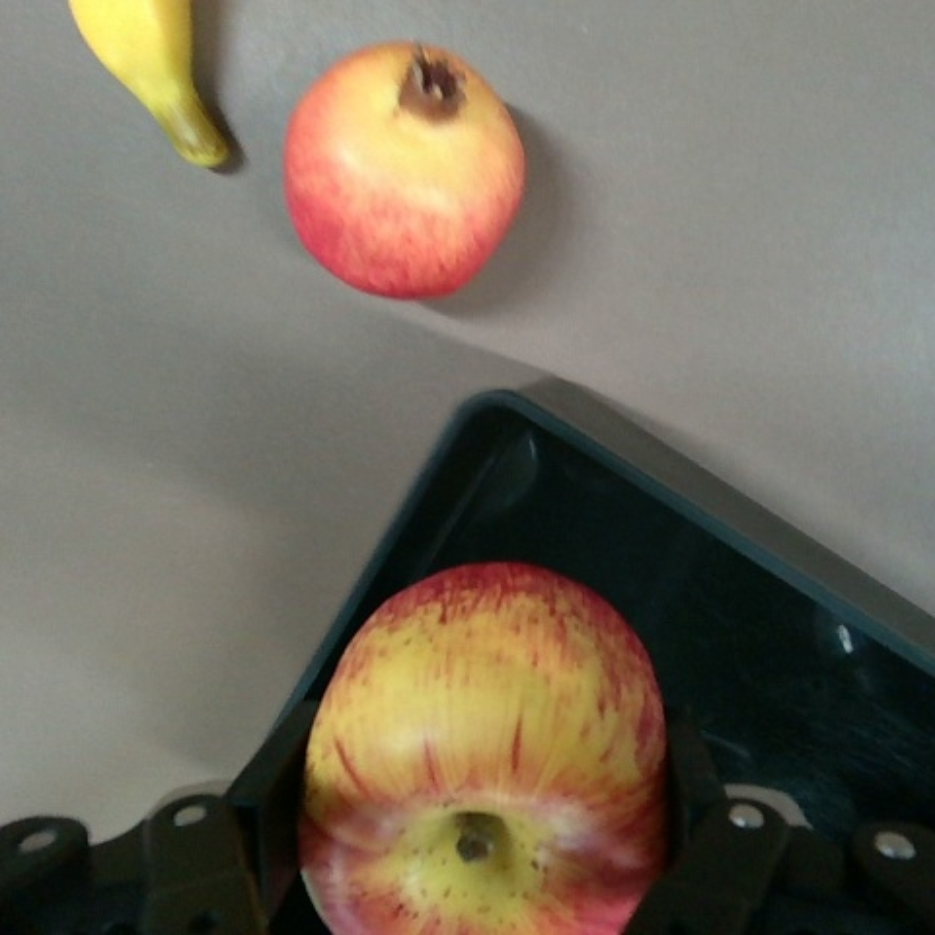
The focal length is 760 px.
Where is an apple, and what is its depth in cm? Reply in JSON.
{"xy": [484, 741], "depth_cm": 11.7}
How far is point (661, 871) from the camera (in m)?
0.125
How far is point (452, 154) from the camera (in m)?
0.217
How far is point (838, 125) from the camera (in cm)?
26.4
